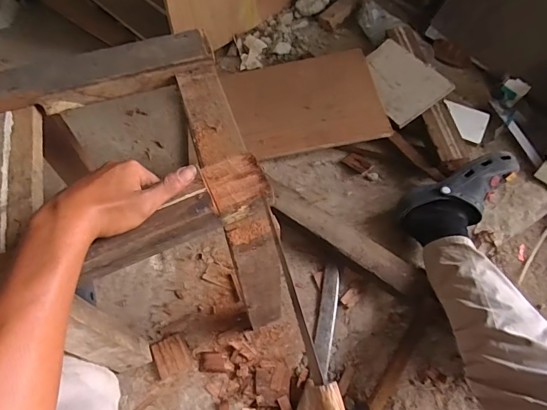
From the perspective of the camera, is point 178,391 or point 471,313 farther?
point 178,391

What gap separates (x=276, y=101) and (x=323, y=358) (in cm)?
60.7

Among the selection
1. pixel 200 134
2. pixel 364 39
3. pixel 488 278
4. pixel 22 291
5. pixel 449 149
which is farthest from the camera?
pixel 364 39

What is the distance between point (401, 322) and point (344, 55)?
0.658 metres

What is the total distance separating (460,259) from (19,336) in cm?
66.1

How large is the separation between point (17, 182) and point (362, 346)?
633 mm

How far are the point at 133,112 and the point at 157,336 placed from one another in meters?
0.570

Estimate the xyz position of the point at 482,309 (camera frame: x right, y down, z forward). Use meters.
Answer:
(0.315, 0.157, 0.619)

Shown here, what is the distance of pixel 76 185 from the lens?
37.5 centimetres

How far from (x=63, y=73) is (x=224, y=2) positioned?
59.9 cm

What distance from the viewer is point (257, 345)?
730 mm

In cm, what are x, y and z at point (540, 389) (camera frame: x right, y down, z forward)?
(33.5, 23.1, 51.7)

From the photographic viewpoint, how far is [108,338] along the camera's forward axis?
1.892 feet

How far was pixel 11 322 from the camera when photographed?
0.931 feet

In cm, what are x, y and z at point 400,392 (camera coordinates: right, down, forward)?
(22.6, 33.4, 72.4)

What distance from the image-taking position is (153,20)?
133.0 centimetres

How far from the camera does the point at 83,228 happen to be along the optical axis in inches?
13.90

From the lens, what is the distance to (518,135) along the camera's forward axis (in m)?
0.961

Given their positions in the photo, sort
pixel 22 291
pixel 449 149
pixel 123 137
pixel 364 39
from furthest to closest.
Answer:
pixel 364 39 → pixel 123 137 → pixel 449 149 → pixel 22 291

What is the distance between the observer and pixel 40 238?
0.330 meters

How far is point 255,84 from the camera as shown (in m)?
1.047

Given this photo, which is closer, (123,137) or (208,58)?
(208,58)

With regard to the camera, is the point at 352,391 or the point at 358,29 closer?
the point at 352,391
